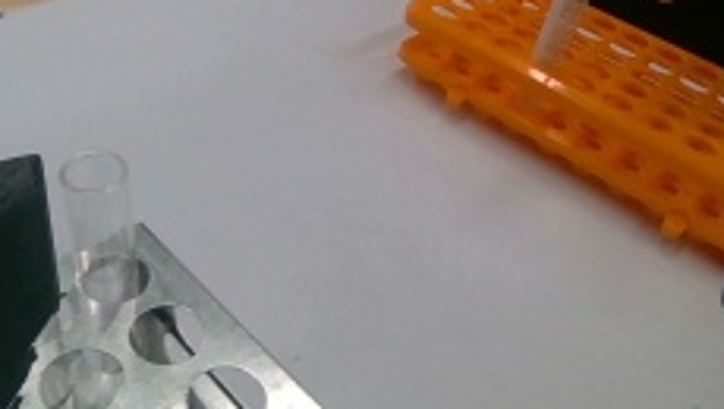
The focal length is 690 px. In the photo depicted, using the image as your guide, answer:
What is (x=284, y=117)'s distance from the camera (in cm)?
37.6

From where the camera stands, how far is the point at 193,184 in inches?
12.62

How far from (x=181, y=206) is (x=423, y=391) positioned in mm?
134

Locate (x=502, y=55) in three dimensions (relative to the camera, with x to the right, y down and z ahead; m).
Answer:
(0.078, -0.084, 0.385)

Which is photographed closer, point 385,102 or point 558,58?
point 558,58

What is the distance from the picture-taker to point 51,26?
391 millimetres

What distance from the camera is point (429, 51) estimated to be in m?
0.426

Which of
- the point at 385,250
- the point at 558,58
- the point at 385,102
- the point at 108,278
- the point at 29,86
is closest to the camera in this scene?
the point at 108,278

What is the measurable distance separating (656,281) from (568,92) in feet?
0.345

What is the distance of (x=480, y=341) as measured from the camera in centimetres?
29.1

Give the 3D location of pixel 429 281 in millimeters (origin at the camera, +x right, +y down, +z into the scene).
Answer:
(30, 34, 310)

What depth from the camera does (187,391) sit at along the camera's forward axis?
0.526 feet

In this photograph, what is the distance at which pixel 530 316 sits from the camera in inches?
12.12

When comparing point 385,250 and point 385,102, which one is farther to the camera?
point 385,102

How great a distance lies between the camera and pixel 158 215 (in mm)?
300

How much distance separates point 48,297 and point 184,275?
101 mm

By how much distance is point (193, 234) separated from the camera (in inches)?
11.70

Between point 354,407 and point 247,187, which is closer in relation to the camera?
point 354,407

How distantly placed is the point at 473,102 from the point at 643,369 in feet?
0.574

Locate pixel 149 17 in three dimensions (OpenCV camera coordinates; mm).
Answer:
(-136, -120, 424)

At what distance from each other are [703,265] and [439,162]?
14.3 centimetres

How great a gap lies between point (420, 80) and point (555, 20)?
10.3 centimetres

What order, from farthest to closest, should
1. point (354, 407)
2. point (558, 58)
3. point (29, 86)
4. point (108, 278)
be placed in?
point (558, 58), point (29, 86), point (354, 407), point (108, 278)
